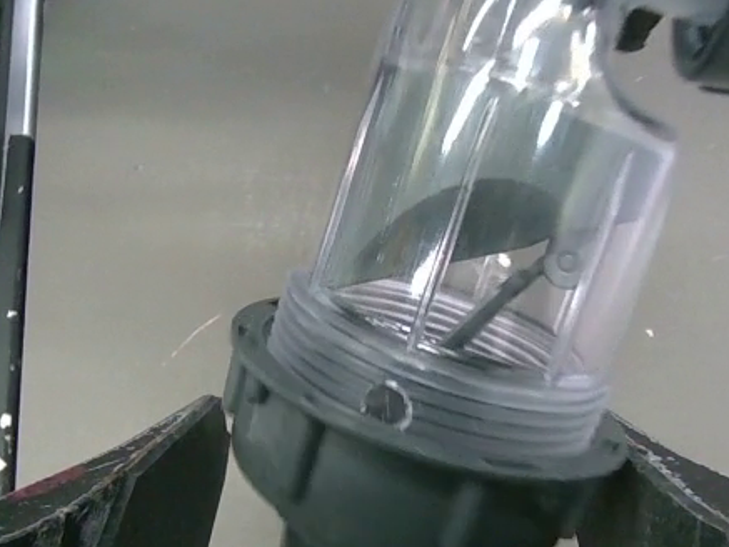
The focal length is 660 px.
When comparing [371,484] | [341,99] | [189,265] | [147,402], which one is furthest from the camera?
[341,99]

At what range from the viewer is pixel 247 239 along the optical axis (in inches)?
12.01

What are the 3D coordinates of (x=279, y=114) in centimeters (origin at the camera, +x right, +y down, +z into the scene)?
(-4.1, -7.7, 32.6)

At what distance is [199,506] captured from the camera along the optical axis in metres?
0.126

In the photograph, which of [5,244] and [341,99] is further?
[341,99]

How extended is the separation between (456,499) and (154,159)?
265 millimetres

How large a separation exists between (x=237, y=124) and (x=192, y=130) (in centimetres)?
2.1

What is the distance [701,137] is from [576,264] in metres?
0.313

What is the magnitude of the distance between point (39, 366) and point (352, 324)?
0.233 metres

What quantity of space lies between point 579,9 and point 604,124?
0.015 metres

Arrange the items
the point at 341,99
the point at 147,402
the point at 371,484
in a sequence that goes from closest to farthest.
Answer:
the point at 371,484 < the point at 147,402 < the point at 341,99

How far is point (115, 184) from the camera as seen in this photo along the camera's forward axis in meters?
0.307

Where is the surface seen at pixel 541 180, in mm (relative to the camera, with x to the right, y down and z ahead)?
(24, -12, 86)

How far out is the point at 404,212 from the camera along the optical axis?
91 mm

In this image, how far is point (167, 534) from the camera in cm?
10.9

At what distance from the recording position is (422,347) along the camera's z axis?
0.290 ft

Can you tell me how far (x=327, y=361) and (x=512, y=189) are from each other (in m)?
0.034

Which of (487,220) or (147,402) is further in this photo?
(147,402)

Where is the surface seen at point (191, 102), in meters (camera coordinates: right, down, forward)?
(-0.082, -0.081, 0.323)

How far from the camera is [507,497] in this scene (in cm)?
8.6

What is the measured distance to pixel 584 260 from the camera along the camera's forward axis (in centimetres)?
8.9

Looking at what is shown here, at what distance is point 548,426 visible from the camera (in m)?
0.089
